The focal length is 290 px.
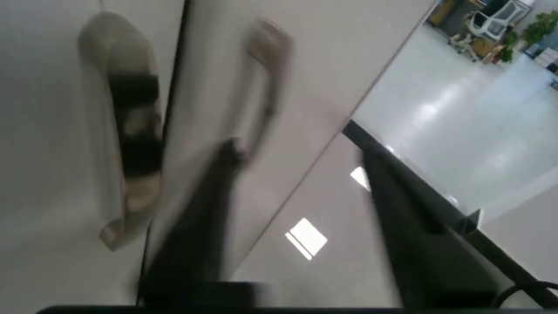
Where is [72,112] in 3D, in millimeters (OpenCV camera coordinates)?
(-87, -21, 119)

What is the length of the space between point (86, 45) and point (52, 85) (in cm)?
2.0

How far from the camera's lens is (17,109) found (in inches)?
4.08

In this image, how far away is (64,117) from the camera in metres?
0.118

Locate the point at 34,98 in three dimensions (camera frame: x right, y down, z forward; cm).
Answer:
(-9.2, -2.4, 10.5)

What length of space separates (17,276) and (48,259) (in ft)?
0.051

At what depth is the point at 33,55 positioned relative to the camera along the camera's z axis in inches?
3.78

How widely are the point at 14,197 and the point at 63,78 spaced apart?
0.066 metres

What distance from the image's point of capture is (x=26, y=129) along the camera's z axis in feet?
0.365

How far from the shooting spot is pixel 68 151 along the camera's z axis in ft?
0.431

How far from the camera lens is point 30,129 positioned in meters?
0.112

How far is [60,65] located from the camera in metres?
0.103

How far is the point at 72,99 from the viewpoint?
11.5cm

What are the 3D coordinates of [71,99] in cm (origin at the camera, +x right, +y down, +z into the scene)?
(-8.5, -2.6, 11.5)

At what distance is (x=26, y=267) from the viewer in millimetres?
167
